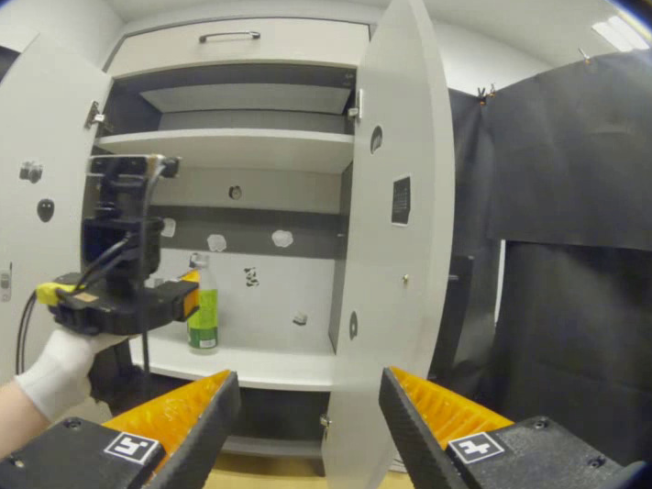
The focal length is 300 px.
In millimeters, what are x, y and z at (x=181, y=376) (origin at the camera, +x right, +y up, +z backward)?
(-252, -262, -422)

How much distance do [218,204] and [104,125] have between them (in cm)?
35.2

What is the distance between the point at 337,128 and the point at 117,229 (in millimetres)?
623

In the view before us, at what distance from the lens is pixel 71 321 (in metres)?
0.153

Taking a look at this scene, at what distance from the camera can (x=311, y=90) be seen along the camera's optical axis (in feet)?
1.774

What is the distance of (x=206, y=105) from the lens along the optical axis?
1.976ft

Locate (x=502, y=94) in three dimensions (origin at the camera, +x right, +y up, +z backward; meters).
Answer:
(0.750, 0.716, -0.910)

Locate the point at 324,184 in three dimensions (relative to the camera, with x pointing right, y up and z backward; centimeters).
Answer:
(-0.3, 16.4, -70.0)

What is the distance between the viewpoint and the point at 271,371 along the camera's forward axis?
48.5 cm

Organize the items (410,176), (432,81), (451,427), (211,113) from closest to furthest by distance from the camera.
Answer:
(451,427)
(432,81)
(410,176)
(211,113)

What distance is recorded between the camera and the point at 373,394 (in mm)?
249

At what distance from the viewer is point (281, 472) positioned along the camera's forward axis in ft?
1.529

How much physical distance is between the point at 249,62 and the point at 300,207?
0.396 m

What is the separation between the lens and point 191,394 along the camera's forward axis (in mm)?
107

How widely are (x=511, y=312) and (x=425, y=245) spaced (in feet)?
3.030

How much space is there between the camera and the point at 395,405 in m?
0.112

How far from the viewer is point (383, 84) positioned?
292 mm

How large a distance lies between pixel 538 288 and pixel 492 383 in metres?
0.450

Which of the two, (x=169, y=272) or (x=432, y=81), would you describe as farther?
(x=169, y=272)

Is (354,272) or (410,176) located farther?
(354,272)

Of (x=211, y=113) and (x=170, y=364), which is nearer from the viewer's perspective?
(x=170, y=364)

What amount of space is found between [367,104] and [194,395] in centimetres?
41.9

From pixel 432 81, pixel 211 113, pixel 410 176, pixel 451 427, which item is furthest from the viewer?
pixel 211 113
